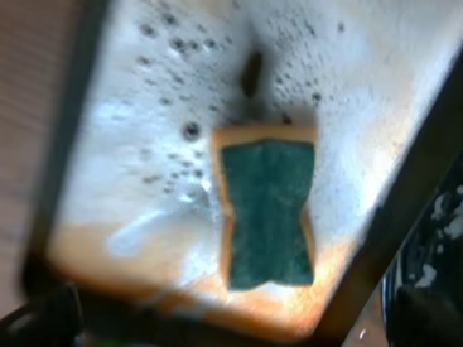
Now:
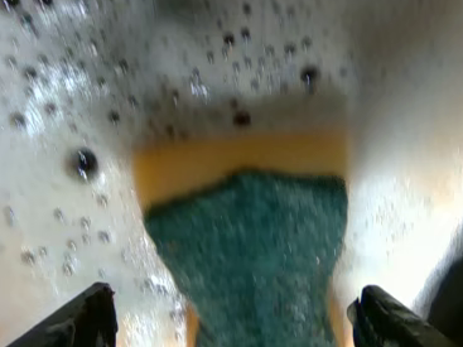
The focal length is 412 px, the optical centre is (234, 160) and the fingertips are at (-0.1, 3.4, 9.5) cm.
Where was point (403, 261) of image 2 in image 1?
[351, 204]
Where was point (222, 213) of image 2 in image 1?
[254, 157]
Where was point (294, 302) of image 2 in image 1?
[285, 214]
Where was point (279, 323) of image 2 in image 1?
[276, 228]
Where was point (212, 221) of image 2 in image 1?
[249, 161]
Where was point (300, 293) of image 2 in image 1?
[289, 209]
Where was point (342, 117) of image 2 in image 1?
[328, 120]
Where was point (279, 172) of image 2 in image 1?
[284, 139]
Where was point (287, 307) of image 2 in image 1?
[281, 217]
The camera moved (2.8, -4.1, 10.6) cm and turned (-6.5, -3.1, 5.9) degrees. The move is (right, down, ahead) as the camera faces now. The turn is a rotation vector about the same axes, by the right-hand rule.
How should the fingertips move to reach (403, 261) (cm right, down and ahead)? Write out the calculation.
In image 1: (351, 204)
Lens distortion: small
Without the rotation = (351, 204) rotated by (6.5, 3.1, -5.9) degrees = (377, 144)
Disparity in y = 144 − 261 = -117 px
Pixels from centre = 144 − 160 = -16 px
Depth = (focal length × move down − pixels from centre × move ahead) ÷ disparity = (412 × (-4.1) − (-16) × 10.6) ÷ (-117) = (-1689.2 − (-169.6)) ÷ (-117) = -1519.6 ÷ (-117) = 13.0 cm
Right of the camera = (x − centre x) × depth ÷ focal length = (403 − 234) × 13.0 ÷ 412 = 5.3 cm
Down from the camera = (y − centre y) × depth ÷ focal length = (261 − 160) × 13.0 ÷ 412 = 3.2 cm
Offset = (right, down, depth) − fingertips = (5.3, 3.2, 13.0) − (-0.1, 3.4, 9.5) = (5.4, -0.2, 3.5) cm
If I closed now, would that point be between the fingertips? no
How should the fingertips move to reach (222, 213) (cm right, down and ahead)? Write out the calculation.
In image 1: (254, 157)
Lens distortion: small
Without the rotation = (254, 157) rotated by (6.5, 3.1, -5.9) degrees = (274, 107)
Disparity in y = 107 − 213 = -106 px
Pixels from centre = 107 − 160 = -53 px
Depth = (focal length × move down − pixels from centre × move ahead) ÷ disparity = (412 × (-4.1) − (-53) × 10.6) ÷ (-106) = (-1689.2 − (-561.8)) ÷ (-106) = -1127.4 ÷ (-106) = 10.6 cm
Right of the camera = (x − centre x) × depth ÷ focal length = (222 − 234) × 10.6 ÷ 412 = -0.3 cm
Down from the camera = (y − centre y) × depth ÷ focal length = (213 − 160) × 10.6 ÷ 412 = 1.4 cm
Offset = (right, down, depth) − fingertips = (-0.3, 1.4, 10.6) − (-0.1, 3.4, 9.5) = (-0.2, -2.0, 1.1) cm
If I closed now, would that point be between the fingertips? no
